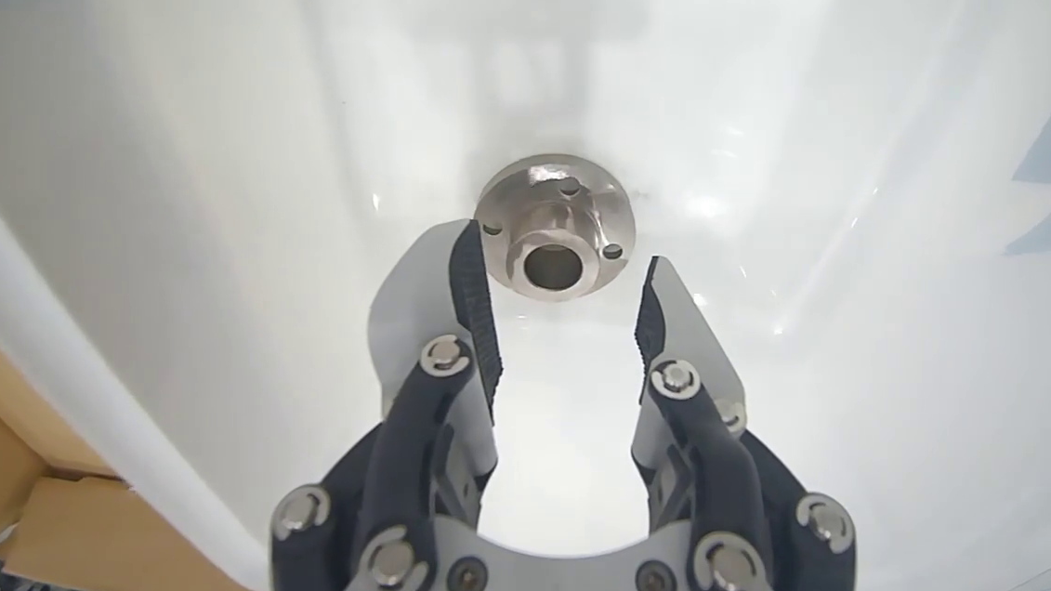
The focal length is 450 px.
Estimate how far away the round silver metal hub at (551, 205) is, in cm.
14.5
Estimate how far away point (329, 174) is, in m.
0.147
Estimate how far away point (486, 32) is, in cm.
12.1
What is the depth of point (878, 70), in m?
0.125
